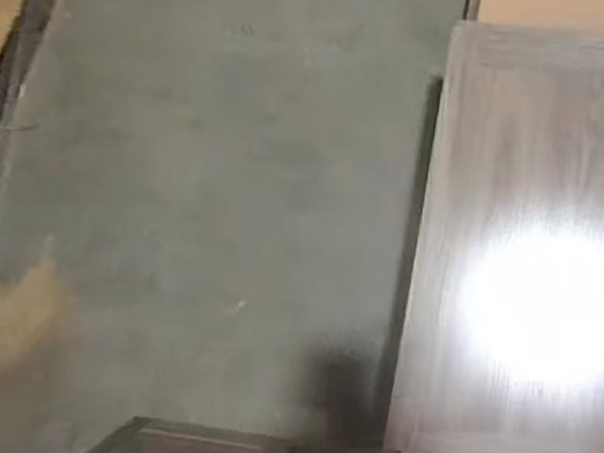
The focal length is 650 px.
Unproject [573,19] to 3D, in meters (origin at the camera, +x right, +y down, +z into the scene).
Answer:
(0.572, -0.434, 1.343)

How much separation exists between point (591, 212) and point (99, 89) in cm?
124.5

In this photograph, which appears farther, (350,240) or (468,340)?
(350,240)

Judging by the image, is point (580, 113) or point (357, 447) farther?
point (357, 447)

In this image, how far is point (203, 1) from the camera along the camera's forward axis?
1.588 meters

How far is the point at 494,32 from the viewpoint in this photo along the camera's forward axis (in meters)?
1.007

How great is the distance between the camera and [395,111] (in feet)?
4.858

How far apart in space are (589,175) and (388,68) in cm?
65.1

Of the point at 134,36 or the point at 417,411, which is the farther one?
the point at 134,36

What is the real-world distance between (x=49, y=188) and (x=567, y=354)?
1340 millimetres

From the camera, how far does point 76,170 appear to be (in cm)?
169.6

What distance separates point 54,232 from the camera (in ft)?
5.535

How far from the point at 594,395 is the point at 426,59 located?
33.70 inches

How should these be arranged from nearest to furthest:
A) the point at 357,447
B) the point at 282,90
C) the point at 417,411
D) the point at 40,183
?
the point at 417,411 → the point at 357,447 → the point at 282,90 → the point at 40,183

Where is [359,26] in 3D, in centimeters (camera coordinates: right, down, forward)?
(13.9, -46.6, 153.5)

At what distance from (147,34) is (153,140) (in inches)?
10.12

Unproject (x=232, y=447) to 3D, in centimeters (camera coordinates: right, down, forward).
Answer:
(-14.6, 47.3, 136.9)

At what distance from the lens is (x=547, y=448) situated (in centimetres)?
88.2

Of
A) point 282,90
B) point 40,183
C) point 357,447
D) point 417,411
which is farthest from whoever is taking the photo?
point 40,183

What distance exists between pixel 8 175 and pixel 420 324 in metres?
1.262

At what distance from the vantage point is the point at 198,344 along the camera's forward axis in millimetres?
1541

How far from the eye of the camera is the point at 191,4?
5.235 ft

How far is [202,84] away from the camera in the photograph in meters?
1.599
